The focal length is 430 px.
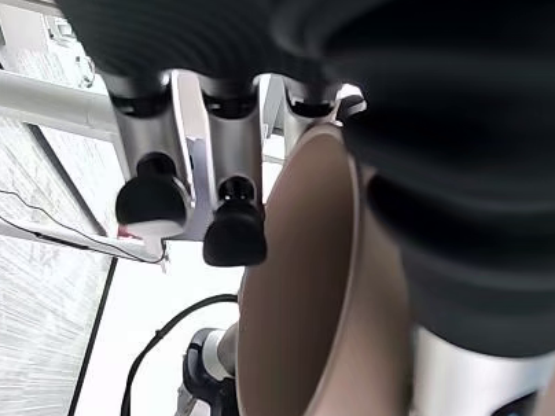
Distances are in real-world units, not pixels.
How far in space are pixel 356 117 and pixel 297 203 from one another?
0.313ft

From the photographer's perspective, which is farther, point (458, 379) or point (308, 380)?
point (308, 380)

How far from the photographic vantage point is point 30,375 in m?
2.111

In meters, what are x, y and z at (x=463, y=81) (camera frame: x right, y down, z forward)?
(0.022, -0.015, 0.051)

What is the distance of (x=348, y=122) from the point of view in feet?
0.243

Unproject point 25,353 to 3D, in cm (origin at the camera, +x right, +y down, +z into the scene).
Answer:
(-119.8, 69.7, 202.4)

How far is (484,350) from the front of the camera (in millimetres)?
68

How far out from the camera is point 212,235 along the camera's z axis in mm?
122

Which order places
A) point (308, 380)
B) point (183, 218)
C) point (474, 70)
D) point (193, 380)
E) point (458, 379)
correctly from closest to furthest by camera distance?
point (474, 70), point (458, 379), point (183, 218), point (308, 380), point (193, 380)

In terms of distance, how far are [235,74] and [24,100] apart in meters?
0.708

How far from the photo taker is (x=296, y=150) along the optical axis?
0.492 ft

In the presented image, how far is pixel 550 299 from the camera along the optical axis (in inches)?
2.43

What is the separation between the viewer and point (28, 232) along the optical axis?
1.183 metres

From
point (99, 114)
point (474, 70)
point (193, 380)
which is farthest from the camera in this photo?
point (99, 114)

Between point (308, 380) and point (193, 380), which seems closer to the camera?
point (308, 380)

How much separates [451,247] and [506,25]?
28 millimetres

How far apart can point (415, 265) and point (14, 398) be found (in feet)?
8.093

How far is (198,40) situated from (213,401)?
0.222 m

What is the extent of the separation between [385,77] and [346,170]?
0.083 m

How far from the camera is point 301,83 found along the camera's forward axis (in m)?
0.120

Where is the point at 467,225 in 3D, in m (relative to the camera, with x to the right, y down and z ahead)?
(0.027, 0.002, 0.059)

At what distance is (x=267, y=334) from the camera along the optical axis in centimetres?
16.7

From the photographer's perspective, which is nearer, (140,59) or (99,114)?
(140,59)
